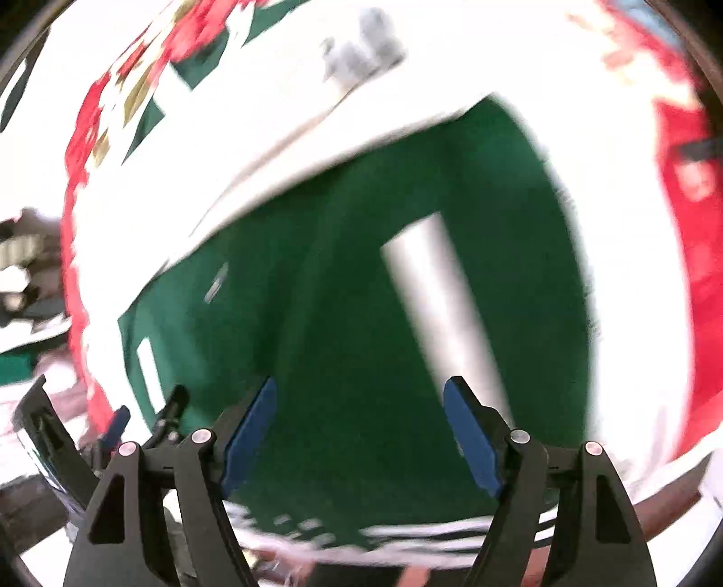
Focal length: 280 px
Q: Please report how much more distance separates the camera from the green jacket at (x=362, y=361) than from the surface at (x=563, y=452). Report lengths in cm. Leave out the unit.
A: 9.5
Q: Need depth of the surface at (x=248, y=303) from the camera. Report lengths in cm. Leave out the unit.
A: 17.9
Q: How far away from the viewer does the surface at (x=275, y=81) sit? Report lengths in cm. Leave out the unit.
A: 18.0
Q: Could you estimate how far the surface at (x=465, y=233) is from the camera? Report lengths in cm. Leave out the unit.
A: 14.3
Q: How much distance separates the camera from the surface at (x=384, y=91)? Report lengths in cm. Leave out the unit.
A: 16.2
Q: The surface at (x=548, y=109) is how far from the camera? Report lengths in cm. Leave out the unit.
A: 13.2
